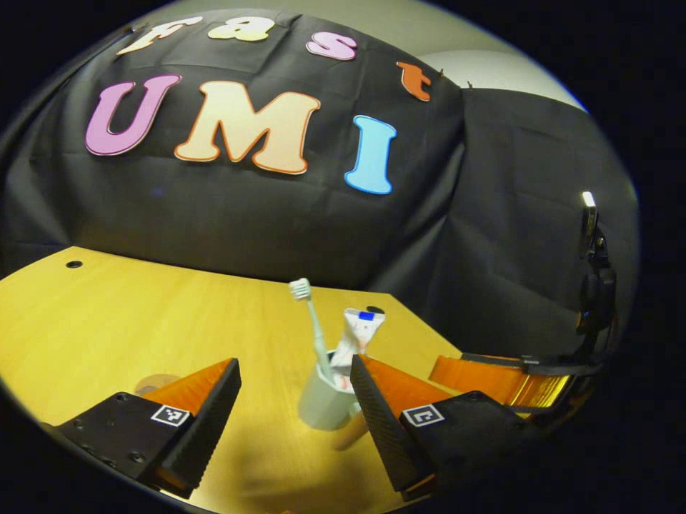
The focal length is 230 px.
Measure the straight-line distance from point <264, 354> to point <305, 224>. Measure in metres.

0.421 metres

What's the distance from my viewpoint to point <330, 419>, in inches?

7.3 inches

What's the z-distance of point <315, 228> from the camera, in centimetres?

64.4 centimetres

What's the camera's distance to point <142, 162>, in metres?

0.364 metres

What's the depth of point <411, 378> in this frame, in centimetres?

11.1 centimetres

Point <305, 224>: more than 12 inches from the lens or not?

yes

